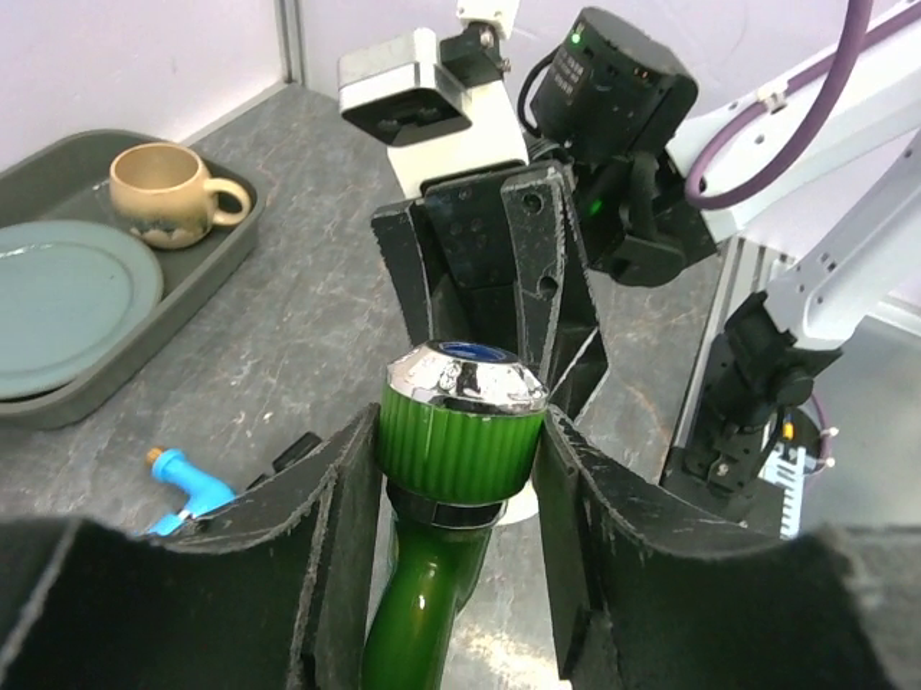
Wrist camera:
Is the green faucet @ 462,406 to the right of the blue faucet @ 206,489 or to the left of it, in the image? Right
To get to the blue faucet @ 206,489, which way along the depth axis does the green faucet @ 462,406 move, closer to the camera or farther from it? Farther
